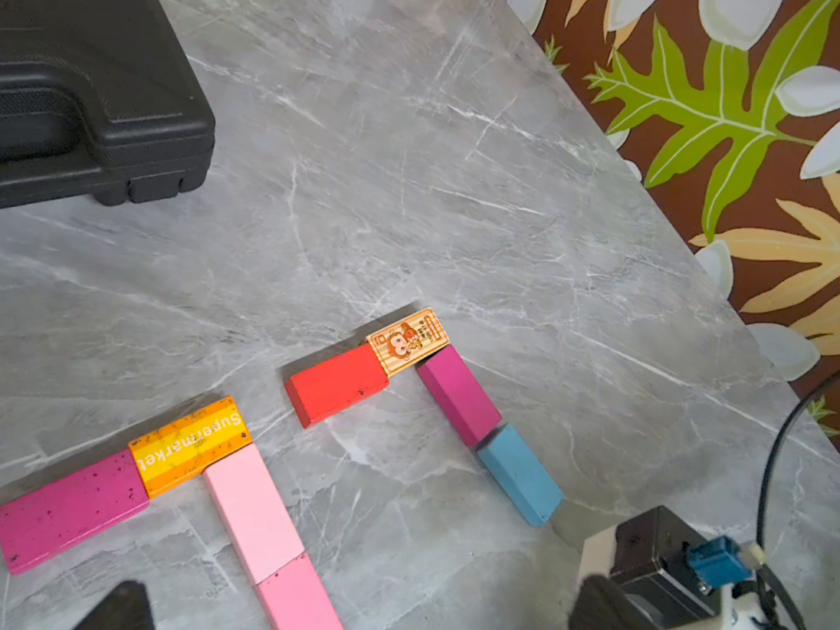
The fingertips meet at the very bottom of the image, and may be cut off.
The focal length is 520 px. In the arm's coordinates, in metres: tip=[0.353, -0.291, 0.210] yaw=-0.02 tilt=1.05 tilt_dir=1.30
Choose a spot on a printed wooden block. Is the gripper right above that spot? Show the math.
Printed wooden block: at (203, 437)
Where the gripper would land: (206, 629)
Gap right in the image ≈ -0.015 m
Gap up in the image ≈ 0.084 m
Image right, in the arm's axes = (cos(yaw), sin(yaw)) = (cos(-0.02), sin(-0.02)) = (1.000, -0.020)
Image up, in the arm's axes = (-sin(yaw), cos(yaw)) = (0.020, 1.000)
Move = gap right × image right + gap up × image up = -0.015 × (1.000, -0.020) + 0.084 × (0.020, 1.000) = (-0.013, 0.084) m
Goal = tip + move = (0.353, -0.291) + (-0.013, 0.084) = (0.340, -0.207) m
Distance to move = √((-0.013)² + 0.084²) = 0.085 m
Lined up (within 0.02 m)? 0.085 ≥ 0.02, so no
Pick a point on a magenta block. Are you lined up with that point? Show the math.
Magenta block: at (100, 494)
Where the gripper would land: (206, 629)
Gap right in the image ≈ -0.058 m
Gap up in the image ≈ 0.053 m
Image right, in the arm's axes = (cos(yaw), sin(yaw)) = (cos(-0.02), sin(-0.02)) = (1.000, -0.020)
Image up, in the arm's axes = (-sin(yaw), cos(yaw)) = (0.020, 1.000)
Move = gap right × image right + gap up × image up = -0.058 × (1.000, -0.020) + 0.053 × (0.020, 1.000) = (-0.057, 0.054) m
Goal = tip + move = (0.353, -0.291) + (-0.057, 0.054) = (0.296, -0.237) m
Distance to move = √((-0.057)² + 0.054²) = 0.079 m
Lined up (within 0.02 m)? 0.079 ≥ 0.02, so no
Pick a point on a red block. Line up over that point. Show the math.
Red block: at (326, 389)
Where the gripper would land: (206, 629)
Gap right in the image ≈ 0.053 m
Gap up in the image ≈ 0.118 m
Image right, in the arm's axes = (cos(yaw), sin(yaw)) = (cos(-0.02), sin(-0.02)) = (1.000, -0.020)
Image up, in the arm's axes = (-sin(yaw), cos(yaw)) = (0.020, 1.000)
Move = gap right × image right + gap up × image up = 0.053 × (1.000, -0.020) + 0.118 × (0.020, 1.000) = (0.055, 0.117) m
Goal = tip + move = (0.353, -0.291) + (0.055, 0.117) = (0.408, -0.174) m
Distance to move = √(0.055² + 0.117²) = 0.129 m
Lined up before moving (within 0.02 m)? 0.129 ≥ 0.02, so no
